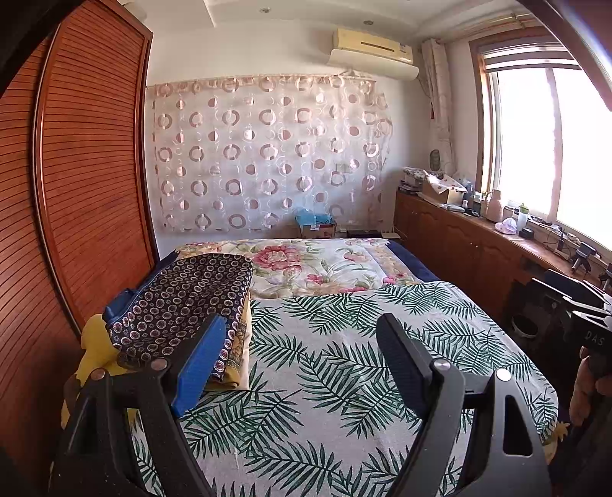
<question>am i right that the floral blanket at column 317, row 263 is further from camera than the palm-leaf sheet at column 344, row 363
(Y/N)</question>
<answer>Y</answer>
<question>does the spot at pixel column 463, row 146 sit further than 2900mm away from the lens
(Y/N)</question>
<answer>N</answer>
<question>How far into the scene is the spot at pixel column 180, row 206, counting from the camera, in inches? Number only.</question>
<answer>73.7</answer>
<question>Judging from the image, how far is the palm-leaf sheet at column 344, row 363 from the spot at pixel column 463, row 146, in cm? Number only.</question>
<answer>209.8</answer>
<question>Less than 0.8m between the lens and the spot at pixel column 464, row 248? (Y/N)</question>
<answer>N</answer>
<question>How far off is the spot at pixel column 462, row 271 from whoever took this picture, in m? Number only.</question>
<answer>1.337</answer>
